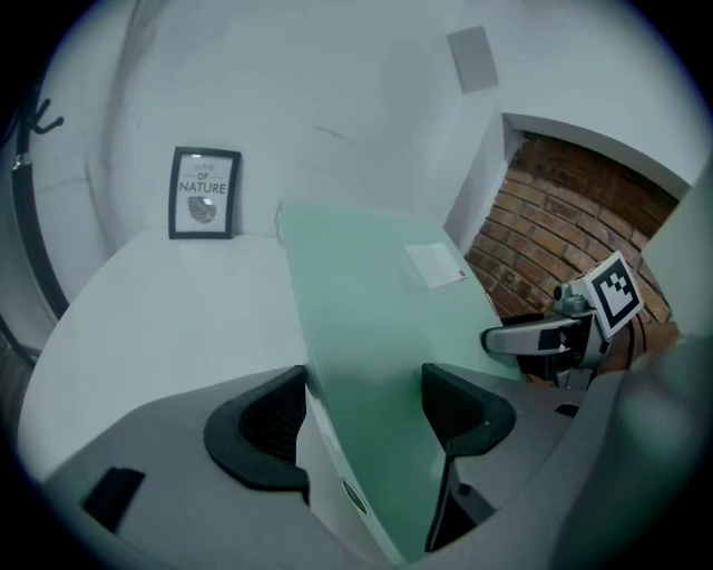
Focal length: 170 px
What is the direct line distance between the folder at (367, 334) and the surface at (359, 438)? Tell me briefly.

The direct distance between the folder at (367, 334) and the surface at (359, 438) works out to 54mm.

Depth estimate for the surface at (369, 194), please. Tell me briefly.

The surface at (369, 194) has a depth from the camera of 482mm.

